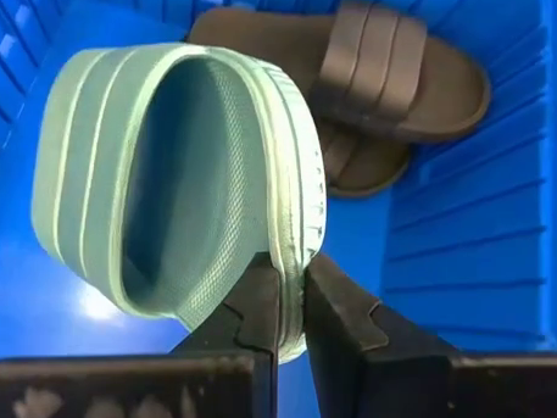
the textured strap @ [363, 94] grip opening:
0.074 metres
